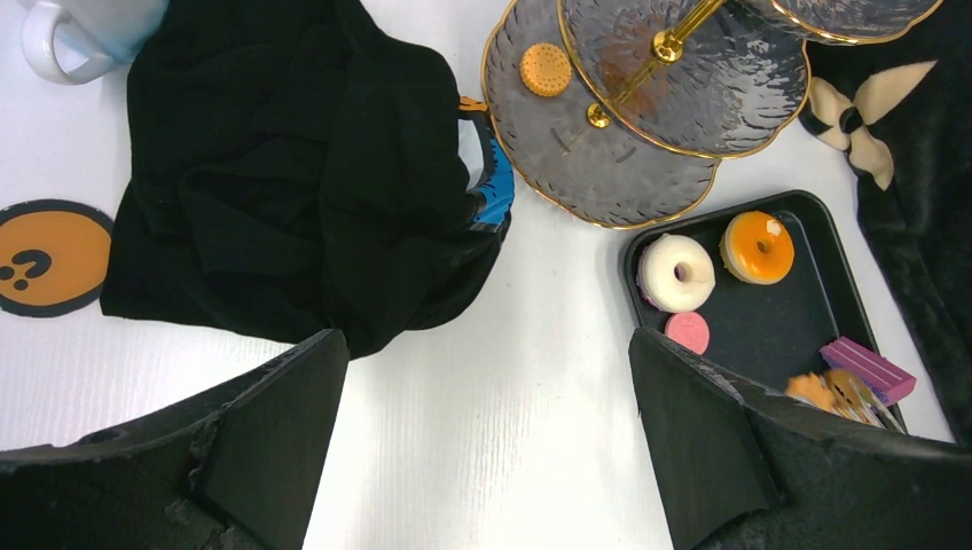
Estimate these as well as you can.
In the image, is the white mug up or down from the orange smiley coaster at (55, 232)? Format: JSON
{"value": "up"}

In this view, is the white mug located to the left of the fingertips? Format: JSON
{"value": true}

Looking at this image, is the black cloth at (291, 224) placed to the right or the left of the white mug? Format: JSON
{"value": "right"}

Is the black cloth at (291, 224) down or up from the white mug as it appears in the image? Format: JSON
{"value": "down"}

